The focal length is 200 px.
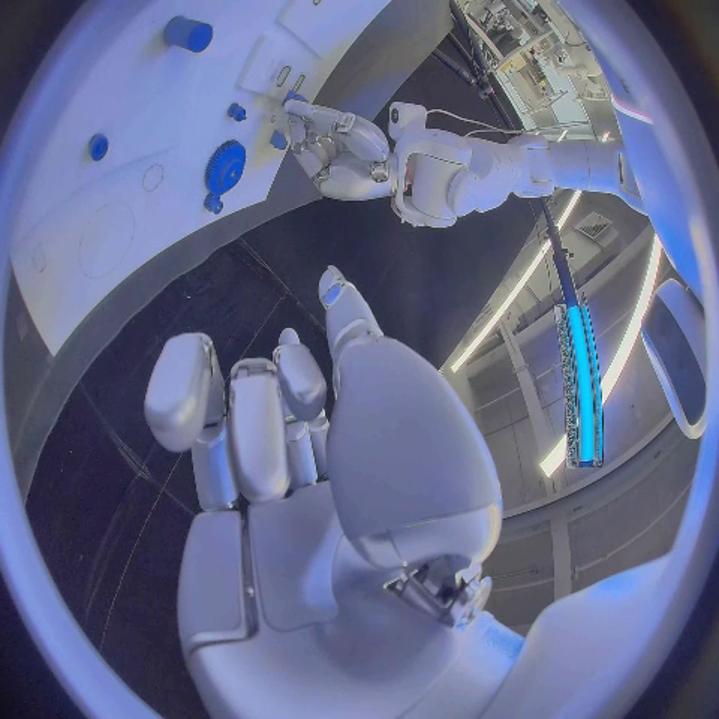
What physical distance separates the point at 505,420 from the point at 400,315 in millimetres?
2305

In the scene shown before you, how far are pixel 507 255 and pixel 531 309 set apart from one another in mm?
2189

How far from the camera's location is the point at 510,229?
0.98 meters

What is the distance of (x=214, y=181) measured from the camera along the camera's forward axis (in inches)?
6.78

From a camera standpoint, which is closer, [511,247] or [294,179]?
[294,179]

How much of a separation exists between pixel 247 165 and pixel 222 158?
0.254 feet

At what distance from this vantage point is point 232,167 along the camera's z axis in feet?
0.57

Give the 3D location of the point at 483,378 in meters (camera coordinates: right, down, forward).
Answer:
(1.938, 0.225, 2.645)

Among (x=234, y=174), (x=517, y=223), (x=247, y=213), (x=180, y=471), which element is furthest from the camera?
(x=517, y=223)

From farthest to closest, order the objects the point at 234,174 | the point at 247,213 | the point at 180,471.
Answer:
the point at 180,471, the point at 247,213, the point at 234,174

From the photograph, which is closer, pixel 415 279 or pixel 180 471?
pixel 180 471

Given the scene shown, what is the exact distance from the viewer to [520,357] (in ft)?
6.61

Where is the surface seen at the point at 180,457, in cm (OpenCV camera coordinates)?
(-56.9, 25.9, 48.9)

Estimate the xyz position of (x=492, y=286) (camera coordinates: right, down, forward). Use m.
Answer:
(0.927, -0.388, 1.129)

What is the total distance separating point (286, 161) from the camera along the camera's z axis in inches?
11.94

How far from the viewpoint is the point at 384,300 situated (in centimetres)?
113.2

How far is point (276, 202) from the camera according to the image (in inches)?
15.85

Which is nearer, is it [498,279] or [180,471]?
[180,471]

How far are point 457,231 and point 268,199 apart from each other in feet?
3.42

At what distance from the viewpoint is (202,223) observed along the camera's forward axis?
0.713 ft

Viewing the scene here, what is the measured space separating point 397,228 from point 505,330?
243.9cm

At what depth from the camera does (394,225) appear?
956mm

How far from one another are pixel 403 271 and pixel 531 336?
8.661 ft
